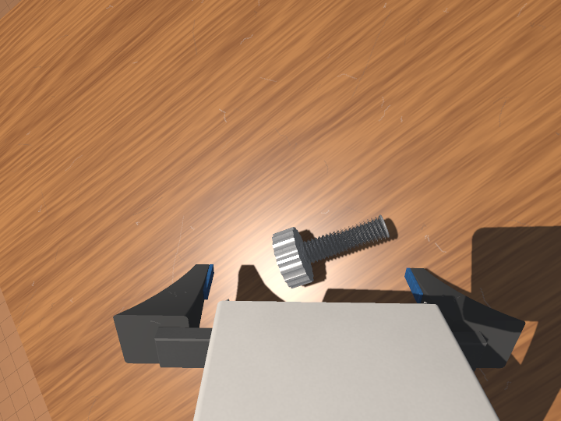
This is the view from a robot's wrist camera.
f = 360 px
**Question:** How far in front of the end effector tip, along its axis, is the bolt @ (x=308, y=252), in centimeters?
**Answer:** 0.7 centimeters.

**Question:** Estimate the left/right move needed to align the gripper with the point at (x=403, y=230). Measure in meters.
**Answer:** 0.049 meters to the right.

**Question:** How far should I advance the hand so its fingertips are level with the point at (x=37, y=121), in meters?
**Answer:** 0.123 meters.

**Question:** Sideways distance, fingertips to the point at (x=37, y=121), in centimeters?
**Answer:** 18.8 centimeters to the left.

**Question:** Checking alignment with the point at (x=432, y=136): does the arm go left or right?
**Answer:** Right.

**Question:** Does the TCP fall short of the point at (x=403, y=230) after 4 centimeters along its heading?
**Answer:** No.

